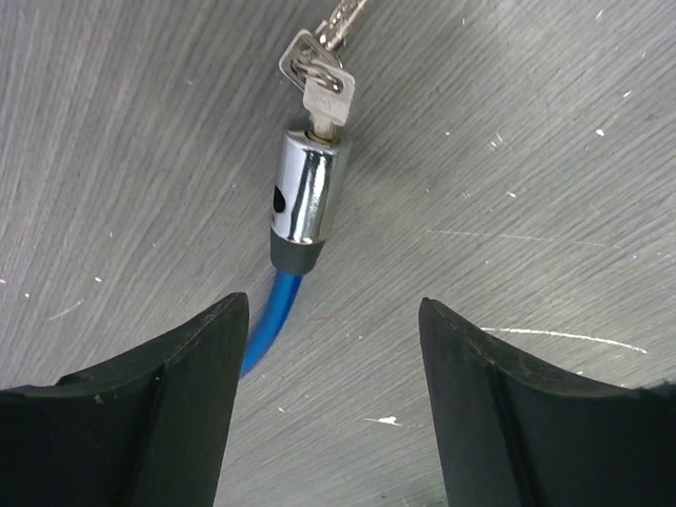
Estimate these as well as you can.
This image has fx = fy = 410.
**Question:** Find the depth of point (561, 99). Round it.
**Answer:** 14 centimetres

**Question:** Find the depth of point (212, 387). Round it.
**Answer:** 10 centimetres

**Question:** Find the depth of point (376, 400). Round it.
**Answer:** 25 centimetres

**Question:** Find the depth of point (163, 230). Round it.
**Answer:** 20 centimetres

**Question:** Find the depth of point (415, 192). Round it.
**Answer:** 16 centimetres

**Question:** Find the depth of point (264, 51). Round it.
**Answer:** 14 centimetres

